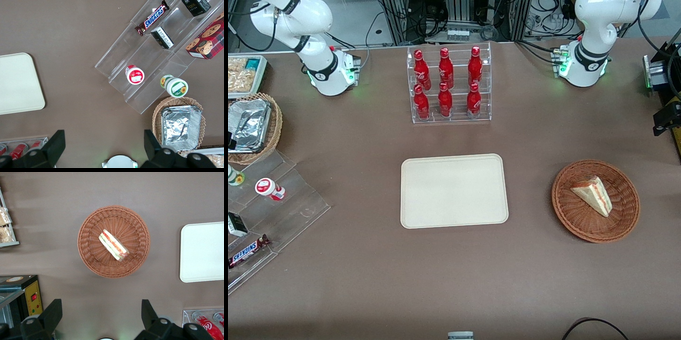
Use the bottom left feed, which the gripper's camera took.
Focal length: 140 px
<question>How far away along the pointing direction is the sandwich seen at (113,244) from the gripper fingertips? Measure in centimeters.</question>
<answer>Something like 35.5 centimeters.</answer>
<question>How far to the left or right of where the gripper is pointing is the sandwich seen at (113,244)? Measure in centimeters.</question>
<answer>1.8 centimeters to the right, more or less.</answer>
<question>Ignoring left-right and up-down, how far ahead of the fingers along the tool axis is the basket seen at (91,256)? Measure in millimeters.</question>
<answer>Close to 439 millimeters.</answer>
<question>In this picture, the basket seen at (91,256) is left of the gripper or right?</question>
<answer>Left, I think.</answer>
